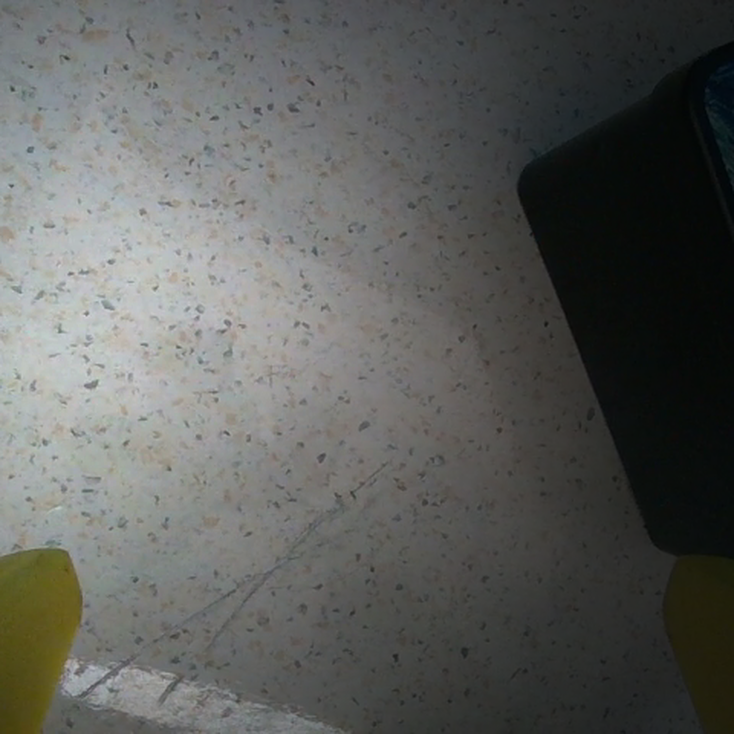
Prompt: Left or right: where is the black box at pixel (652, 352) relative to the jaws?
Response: right

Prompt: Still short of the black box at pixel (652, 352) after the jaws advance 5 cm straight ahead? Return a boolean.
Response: true

